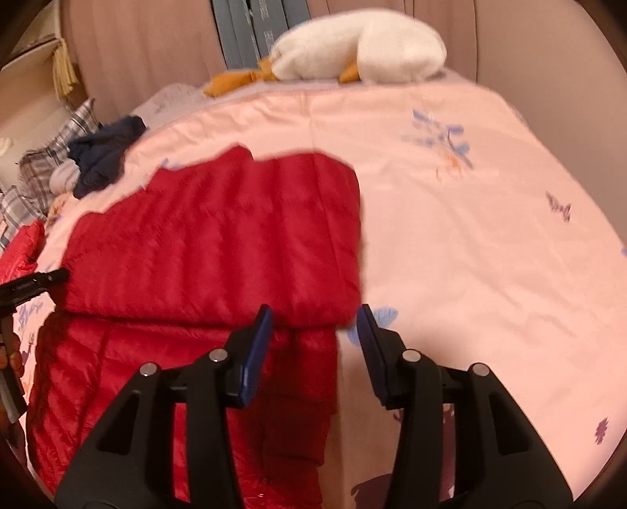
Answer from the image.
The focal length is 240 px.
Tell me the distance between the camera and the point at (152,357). 13.3cm.
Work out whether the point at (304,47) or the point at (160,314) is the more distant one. The point at (304,47).
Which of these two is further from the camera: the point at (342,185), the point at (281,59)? The point at (281,59).
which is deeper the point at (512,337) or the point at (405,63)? The point at (405,63).
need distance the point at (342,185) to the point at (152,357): 20.2cm.
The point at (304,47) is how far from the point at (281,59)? 7.1cm.
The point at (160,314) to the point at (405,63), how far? 62.2cm.
